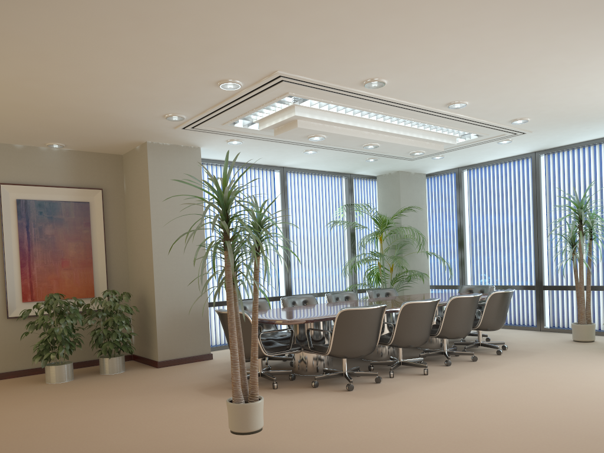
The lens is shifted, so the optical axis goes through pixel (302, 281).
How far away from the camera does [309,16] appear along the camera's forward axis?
3661mm

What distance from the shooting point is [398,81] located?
5045 millimetres

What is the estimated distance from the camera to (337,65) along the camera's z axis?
4587mm

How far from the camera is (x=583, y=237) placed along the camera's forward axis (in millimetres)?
7488

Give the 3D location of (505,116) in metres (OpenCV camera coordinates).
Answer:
(2.53, -2.06, 6.48)

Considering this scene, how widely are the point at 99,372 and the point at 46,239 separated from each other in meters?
1.93

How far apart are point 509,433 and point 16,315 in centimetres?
603

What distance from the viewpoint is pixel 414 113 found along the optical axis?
6127 mm

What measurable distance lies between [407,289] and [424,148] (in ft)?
11.6

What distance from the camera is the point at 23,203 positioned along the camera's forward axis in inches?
269

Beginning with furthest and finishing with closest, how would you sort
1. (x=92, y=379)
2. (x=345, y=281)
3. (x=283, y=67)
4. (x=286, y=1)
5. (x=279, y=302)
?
(x=345, y=281)
(x=279, y=302)
(x=92, y=379)
(x=283, y=67)
(x=286, y=1)

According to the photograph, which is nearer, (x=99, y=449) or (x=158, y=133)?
(x=99, y=449)

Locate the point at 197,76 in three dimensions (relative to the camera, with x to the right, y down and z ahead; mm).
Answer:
(-945, -1854, 4693)

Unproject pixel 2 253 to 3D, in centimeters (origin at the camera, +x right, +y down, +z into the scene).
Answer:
(-386, -37, 671)

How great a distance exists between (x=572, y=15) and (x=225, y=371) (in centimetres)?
508

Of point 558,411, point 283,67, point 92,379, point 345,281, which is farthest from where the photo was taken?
point 345,281

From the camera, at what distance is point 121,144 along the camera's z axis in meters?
7.03

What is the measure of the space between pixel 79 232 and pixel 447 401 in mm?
5389

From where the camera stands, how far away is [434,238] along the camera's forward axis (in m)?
10.7

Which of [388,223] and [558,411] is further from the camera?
[388,223]

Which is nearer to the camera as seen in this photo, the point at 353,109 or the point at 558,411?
the point at 558,411

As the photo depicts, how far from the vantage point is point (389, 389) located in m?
5.28

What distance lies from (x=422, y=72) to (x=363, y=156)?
146 inches
